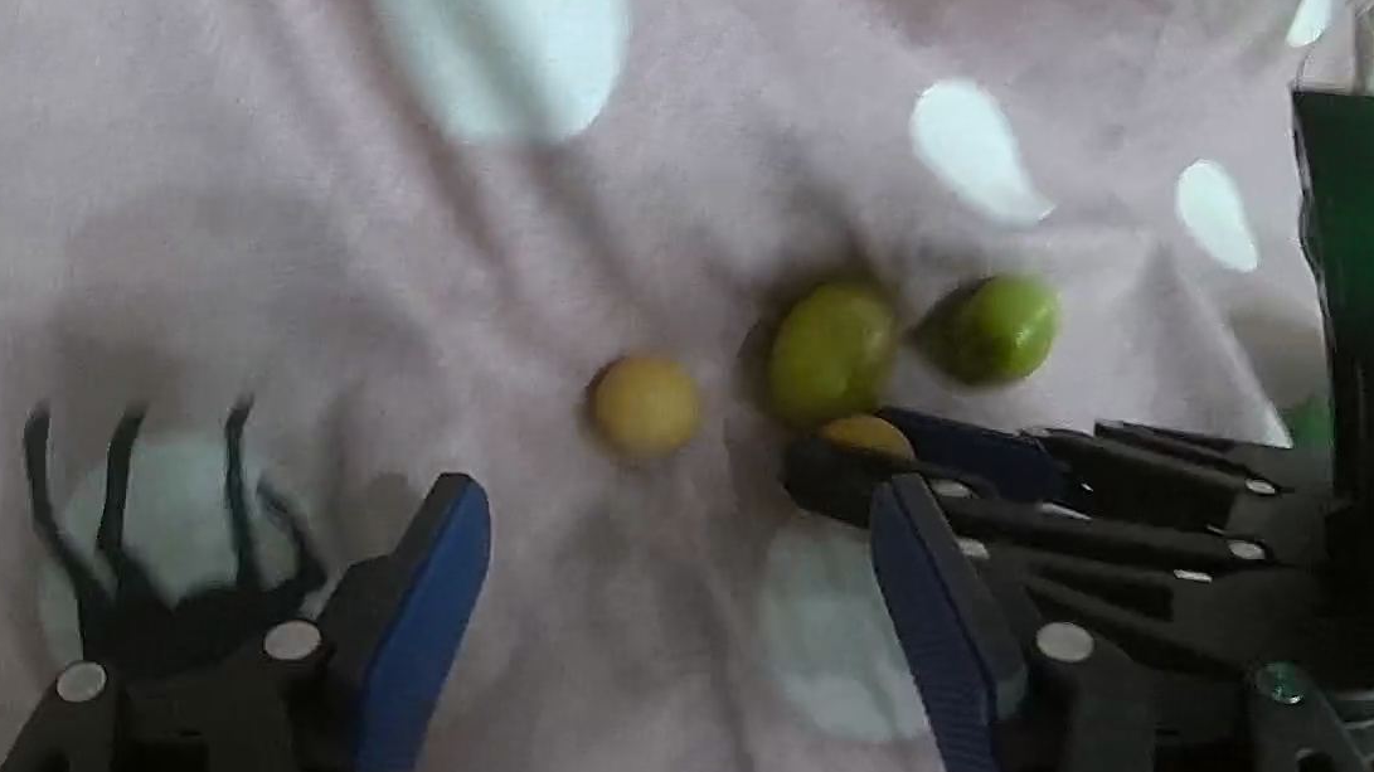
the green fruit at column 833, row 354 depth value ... 19.6 centimeters
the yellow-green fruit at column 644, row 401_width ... 2.8 centimeters
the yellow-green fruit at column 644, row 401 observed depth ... 18.8 centimeters
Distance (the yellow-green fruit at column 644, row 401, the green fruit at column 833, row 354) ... 5.0 centimeters
